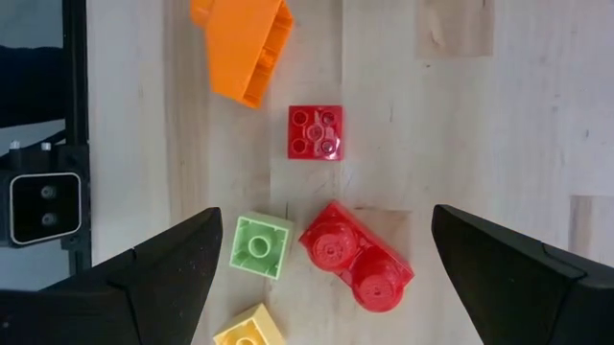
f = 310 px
[request] Between the small green block at pixel (x=263, y=230) and the red block at pixel (x=350, y=253), which object is the farther one from the gripper's fingertips?
[reply] The small green block.
[request] In the wrist camera image, does the red block at pixel (x=350, y=253) need to be moved right or left to be at the orange block at pixel (x=246, y=25)?
[reply] Left.
[request] On the screen, to get to the small green block at pixel (x=263, y=230), which vertical direction does the orange block at pixel (x=246, y=25) need to take?
[reply] Down.
